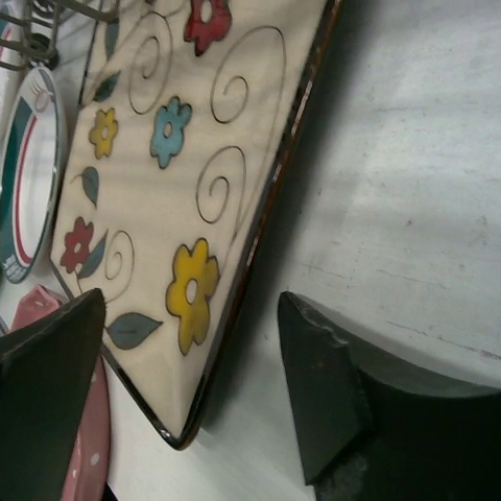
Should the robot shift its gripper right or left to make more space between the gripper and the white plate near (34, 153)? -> right
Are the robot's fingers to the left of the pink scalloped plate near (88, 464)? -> No.
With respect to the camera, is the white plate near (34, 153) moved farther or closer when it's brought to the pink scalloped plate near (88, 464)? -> closer
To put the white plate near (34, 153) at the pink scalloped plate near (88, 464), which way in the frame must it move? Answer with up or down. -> down
